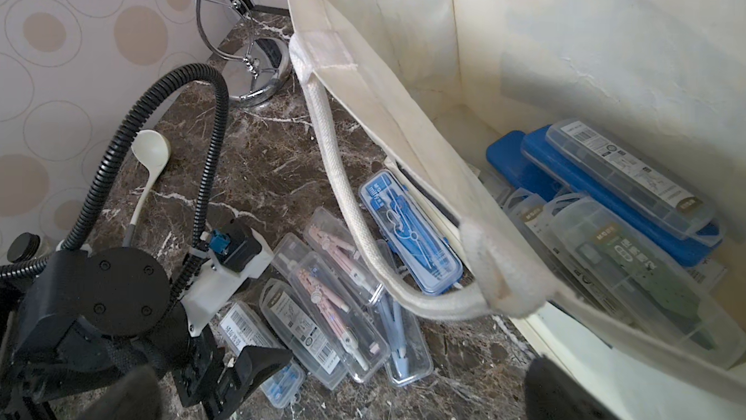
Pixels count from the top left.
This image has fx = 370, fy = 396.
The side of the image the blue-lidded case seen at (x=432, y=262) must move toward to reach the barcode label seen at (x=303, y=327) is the left.
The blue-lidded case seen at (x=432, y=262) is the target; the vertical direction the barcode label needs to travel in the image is up.
